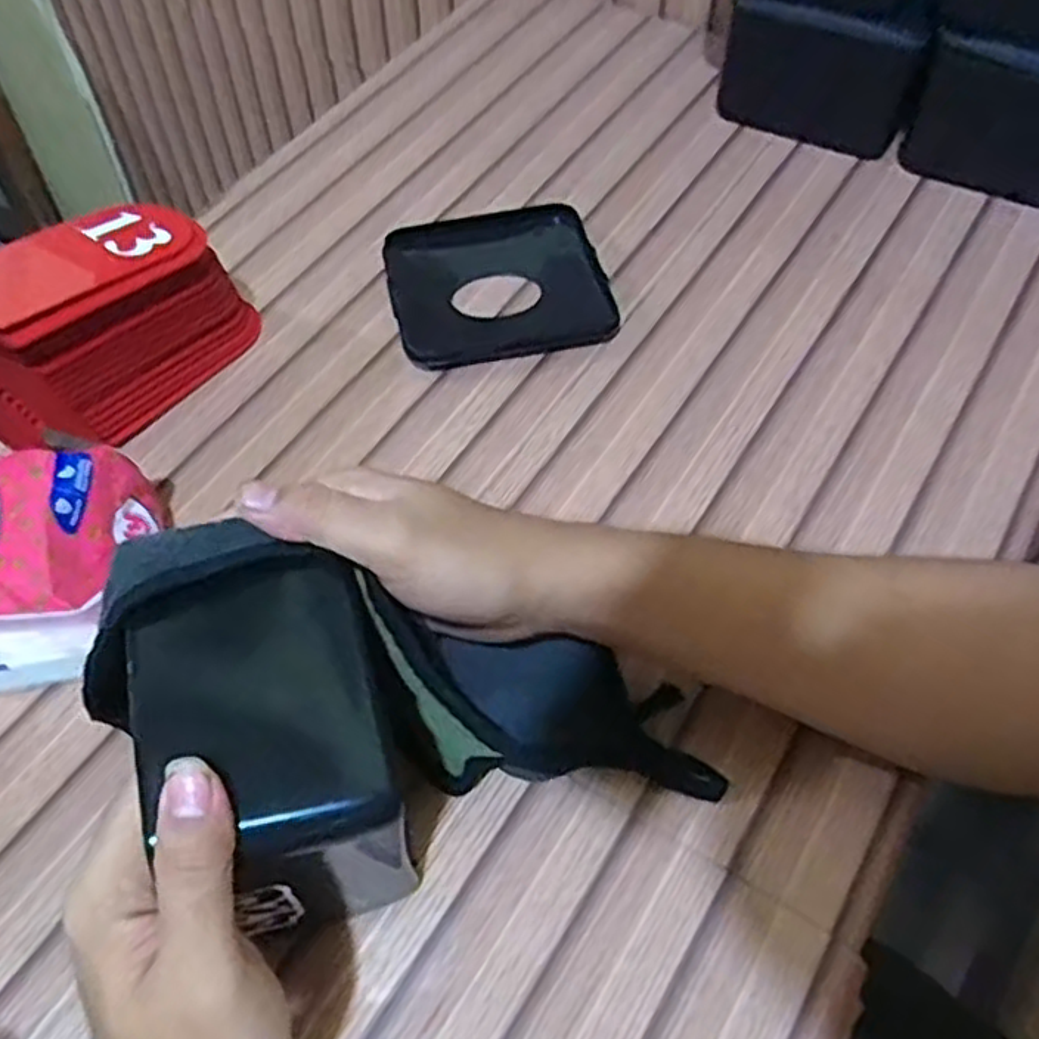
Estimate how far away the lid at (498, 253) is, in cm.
55.3
